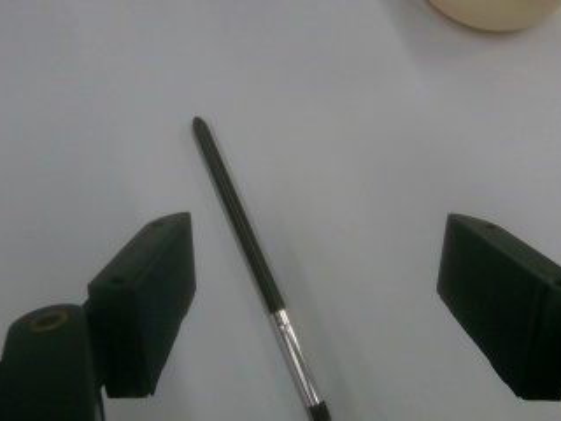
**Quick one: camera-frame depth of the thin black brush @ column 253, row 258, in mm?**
I'd estimate 174 mm.

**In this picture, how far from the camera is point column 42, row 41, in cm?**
Roughly 19.7 cm from the viewpoint.

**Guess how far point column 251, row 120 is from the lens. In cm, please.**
It's about 19.8 cm away.

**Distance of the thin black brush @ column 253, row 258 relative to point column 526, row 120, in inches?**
The distance is about 7.0 in.

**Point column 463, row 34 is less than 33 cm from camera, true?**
Yes.

